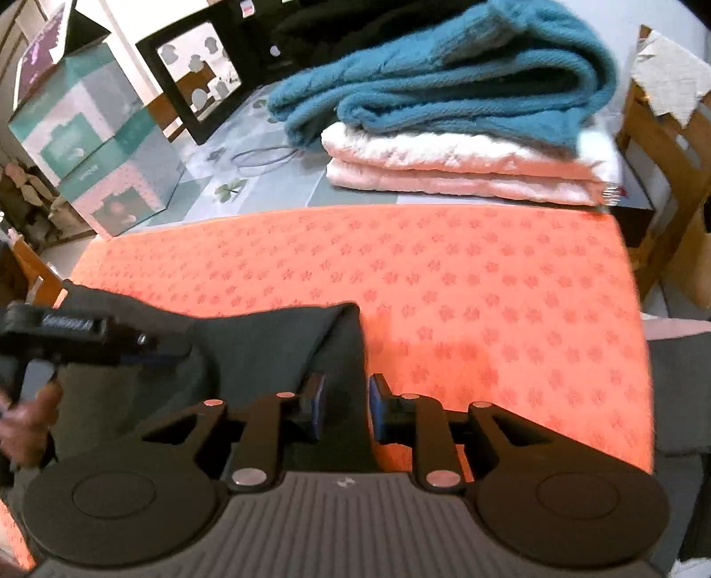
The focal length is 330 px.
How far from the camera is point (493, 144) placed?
22.0cm

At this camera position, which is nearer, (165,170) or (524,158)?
(524,158)

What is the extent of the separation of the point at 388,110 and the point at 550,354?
225mm

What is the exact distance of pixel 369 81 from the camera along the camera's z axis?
0.230 m

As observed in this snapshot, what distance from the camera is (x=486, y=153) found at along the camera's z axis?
0.226 meters

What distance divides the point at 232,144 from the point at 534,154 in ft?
1.584

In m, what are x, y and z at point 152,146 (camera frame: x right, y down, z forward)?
(-0.314, -0.253, 0.421)

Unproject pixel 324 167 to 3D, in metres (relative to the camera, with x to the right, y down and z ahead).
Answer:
(-0.028, -0.163, 0.373)

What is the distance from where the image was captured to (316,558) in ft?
0.124

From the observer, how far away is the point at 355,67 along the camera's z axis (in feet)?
0.749

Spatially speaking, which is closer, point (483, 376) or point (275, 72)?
point (483, 376)

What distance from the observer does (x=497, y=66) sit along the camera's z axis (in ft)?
0.559

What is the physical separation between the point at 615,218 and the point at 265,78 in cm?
79.4

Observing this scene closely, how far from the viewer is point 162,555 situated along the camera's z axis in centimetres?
3.3

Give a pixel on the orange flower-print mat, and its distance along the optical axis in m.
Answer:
(467, 285), 0.232 m

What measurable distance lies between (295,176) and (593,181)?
1.056ft

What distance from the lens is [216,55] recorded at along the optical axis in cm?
54.8

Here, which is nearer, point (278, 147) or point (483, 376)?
point (483, 376)
